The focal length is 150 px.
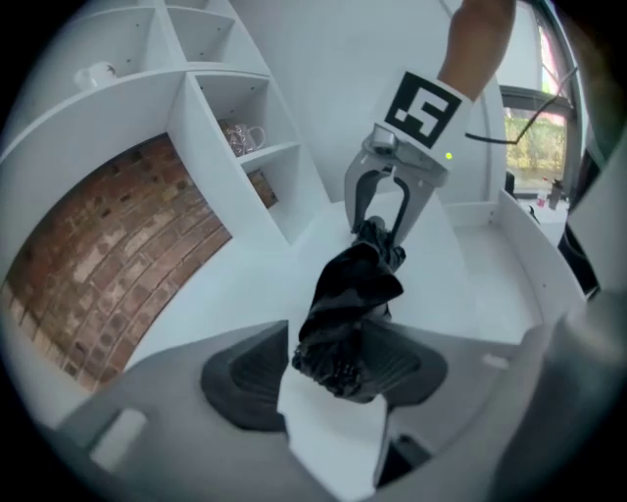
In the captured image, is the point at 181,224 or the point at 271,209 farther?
the point at 271,209

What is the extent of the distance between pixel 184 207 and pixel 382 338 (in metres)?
0.572

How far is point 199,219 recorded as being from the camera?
0.408m

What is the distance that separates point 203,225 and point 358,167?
1.633ft

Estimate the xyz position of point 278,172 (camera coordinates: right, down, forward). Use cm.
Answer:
(-12.3, -26.5, 44.9)

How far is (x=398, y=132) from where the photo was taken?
0.104 meters

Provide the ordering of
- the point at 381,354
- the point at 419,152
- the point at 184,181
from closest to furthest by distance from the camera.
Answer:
the point at 381,354 < the point at 419,152 < the point at 184,181

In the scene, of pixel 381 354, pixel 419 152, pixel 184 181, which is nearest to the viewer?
pixel 381 354

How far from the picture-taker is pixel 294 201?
51.0cm

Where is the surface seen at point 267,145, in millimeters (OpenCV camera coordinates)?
(-151, -337, 397)

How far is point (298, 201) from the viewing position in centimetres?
50.8

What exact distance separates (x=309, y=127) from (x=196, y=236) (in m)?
0.667

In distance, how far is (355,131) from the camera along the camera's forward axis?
528 mm

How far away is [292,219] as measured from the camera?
1.840 feet

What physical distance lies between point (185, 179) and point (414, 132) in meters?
0.586

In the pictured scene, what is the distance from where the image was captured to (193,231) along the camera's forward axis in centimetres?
39.8

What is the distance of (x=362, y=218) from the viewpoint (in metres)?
0.210

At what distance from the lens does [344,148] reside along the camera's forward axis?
1.953 ft

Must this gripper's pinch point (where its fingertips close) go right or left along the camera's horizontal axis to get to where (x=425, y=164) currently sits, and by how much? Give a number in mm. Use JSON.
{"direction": "right", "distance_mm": 104}

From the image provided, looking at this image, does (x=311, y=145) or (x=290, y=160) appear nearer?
(x=290, y=160)

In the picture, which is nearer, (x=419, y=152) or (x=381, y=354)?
(x=381, y=354)

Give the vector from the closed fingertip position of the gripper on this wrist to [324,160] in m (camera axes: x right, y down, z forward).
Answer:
(0.037, -0.510, 0.557)

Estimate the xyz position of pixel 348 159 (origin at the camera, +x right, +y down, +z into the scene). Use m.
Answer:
(0.153, -0.438, 0.624)

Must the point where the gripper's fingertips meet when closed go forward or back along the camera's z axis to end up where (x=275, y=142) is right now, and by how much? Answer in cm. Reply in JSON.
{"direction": "forward", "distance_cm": 27.7}

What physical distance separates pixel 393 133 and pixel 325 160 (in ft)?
2.160

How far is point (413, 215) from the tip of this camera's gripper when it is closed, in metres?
0.153

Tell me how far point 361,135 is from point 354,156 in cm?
9.8
